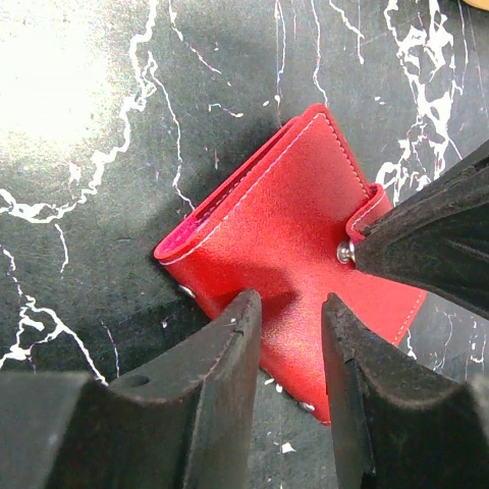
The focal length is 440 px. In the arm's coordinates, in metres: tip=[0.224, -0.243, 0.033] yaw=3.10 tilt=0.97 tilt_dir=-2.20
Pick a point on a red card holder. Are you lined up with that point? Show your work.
Red card holder: at (295, 204)
Going straight down, the gripper lands at: (276, 297)
Gap right in the picture ≈ 0.006 m
Gap up in the picture ≈ 0.032 m
Picture right, in the arm's axes = (cos(yaw), sin(yaw)) = (cos(3.10), sin(3.10)) = (-0.999, 0.042)
Picture up, in the arm's axes = (-sin(yaw), cos(yaw)) = (-0.042, -0.999)
Move = gap right × picture right + gap up × picture up = 0.006 × (-0.999, 0.042) + 0.032 × (-0.042, -0.999) = (-0.007, -0.032) m
Goal = tip + move = (0.224, -0.243) + (-0.007, -0.032) = (0.217, -0.275) m
Length of the move = √((-0.007)² + (-0.032)²) = 0.033 m
Lined up (within 0.02 m)? 0.033 ≥ 0.02, so no
